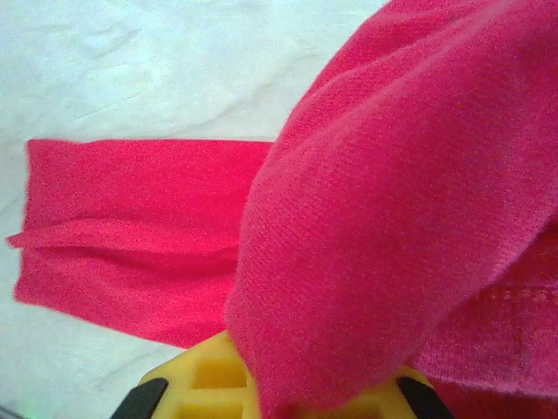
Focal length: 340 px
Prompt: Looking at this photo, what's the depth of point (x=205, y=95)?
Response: 335 mm

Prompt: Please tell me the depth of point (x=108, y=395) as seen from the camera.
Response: 370 mm

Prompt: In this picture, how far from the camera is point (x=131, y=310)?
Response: 350 mm

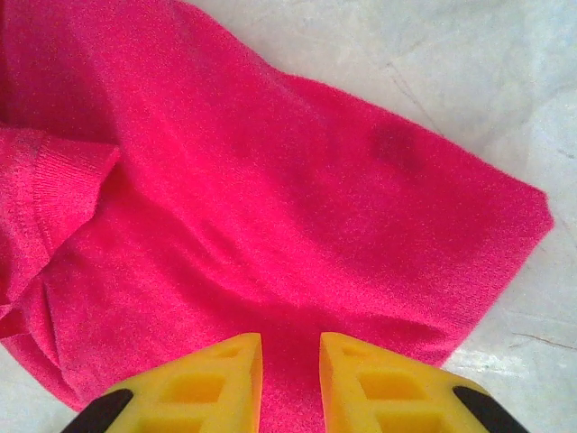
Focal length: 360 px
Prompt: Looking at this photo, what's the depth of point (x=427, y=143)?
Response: 114 mm

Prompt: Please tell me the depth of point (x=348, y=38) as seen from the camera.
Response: 120 mm

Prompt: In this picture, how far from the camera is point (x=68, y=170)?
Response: 137 mm

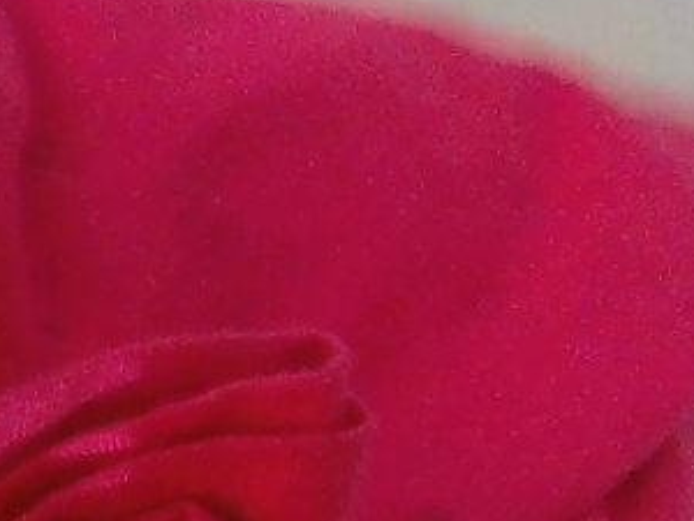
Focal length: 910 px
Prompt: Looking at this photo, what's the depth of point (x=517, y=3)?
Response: 369 mm

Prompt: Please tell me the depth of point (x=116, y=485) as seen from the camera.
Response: 85 mm

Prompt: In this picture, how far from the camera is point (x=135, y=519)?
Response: 87 mm

